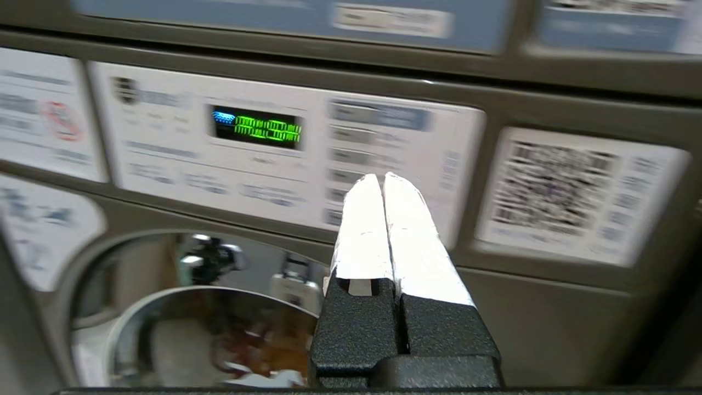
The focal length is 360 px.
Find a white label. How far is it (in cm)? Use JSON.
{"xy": [581, 188], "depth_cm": 23.3}
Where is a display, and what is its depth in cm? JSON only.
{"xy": [271, 129], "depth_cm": 25.4}
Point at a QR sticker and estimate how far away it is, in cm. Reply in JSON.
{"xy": [554, 185], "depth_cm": 23.5}
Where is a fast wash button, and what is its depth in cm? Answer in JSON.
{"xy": [47, 122], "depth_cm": 30.3}
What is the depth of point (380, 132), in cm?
23.8
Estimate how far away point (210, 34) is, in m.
0.237
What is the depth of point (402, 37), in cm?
21.2
